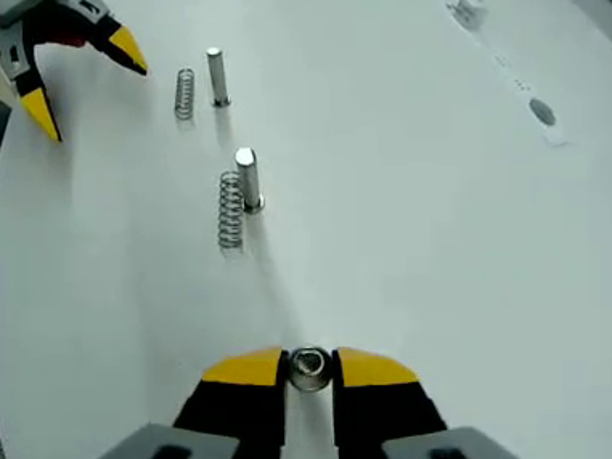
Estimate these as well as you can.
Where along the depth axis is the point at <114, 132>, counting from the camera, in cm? 25.1 cm.
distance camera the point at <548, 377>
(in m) 0.196 m.
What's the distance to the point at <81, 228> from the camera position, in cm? 21.6 cm.
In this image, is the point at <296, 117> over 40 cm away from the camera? Nope.
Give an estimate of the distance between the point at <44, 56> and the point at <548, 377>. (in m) 0.622 m.
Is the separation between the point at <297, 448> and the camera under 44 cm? Yep.
